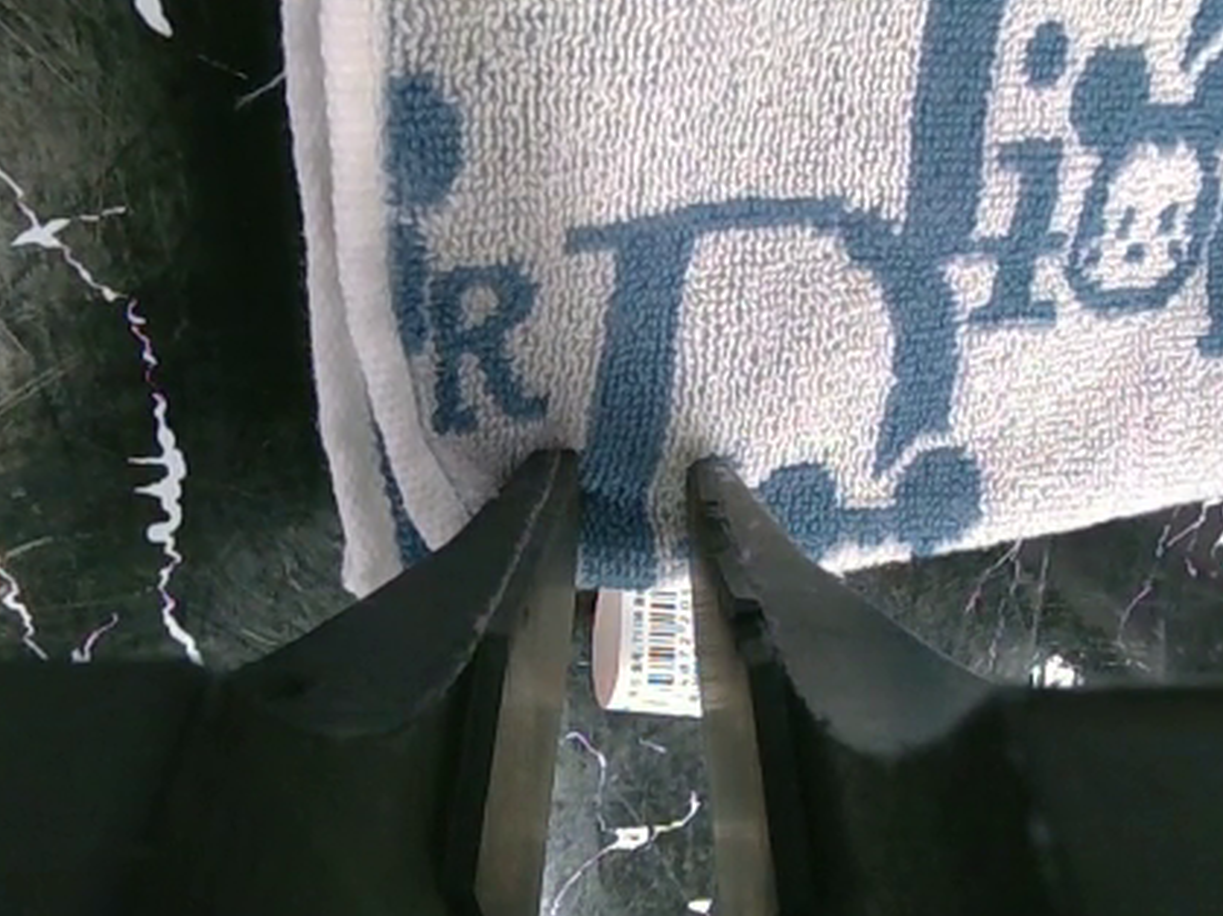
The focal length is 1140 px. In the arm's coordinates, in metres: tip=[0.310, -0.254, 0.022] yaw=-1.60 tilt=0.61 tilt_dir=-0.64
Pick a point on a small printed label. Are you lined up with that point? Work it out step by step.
Small printed label: at (643, 643)
Where the gripper would land if lowered vertically: (626, 493)
Offset right in the picture: about 0.004 m
Offset up in the picture: about -0.025 m
Picture right, in the arm's axes = (cos(yaw), sin(yaw)) = (cos(-1.60), sin(-1.60)) = (-0.029, -1.000)
Picture up, in the arm's axes = (-sin(yaw), cos(yaw)) = (1.000, -0.029)
Move = offset right * picture right + offset up * picture up = 0.004 * (-0.029, -1.000) + (-0.025) * (1.000, -0.029) = (-0.025, -0.003) m
Target = tip + move = (0.310, -0.254) + (-0.025, -0.003) = (0.285, -0.257) m
Length of the move = sqrt((-0.025)^2 + (-0.003)^2) = 0.025 m
Lined up (within 0.02 m)? 0.025 >= 0.02, so no
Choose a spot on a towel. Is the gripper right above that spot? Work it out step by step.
Towel: at (958, 74)
Where the gripper would land if lowered vertically: (626, 493)
Offset right in the picture: about 0.039 m
Offset up in the picture: about 0.054 m
Picture right, in the arm's axes = (cos(yaw), sin(yaw)) = (cos(-1.60), sin(-1.60)) = (-0.029, -1.000)
Picture up, in the arm's axes = (-sin(yaw), cos(yaw)) = (1.000, -0.029)
Move = offset right * picture right + offset up * picture up = 0.039 * (-0.029, -1.000) + 0.054 * (1.000, -0.029) = (0.053, -0.041) m
Target = tip + move = (0.310, -0.254) + (0.053, -0.041) = (0.363, -0.295) m
Length of the move = sqrt(0.053^2 + (-0.041)^2) = 0.067 m
Lined up (within 0.02 m)? 0.067 >= 0.02, so no
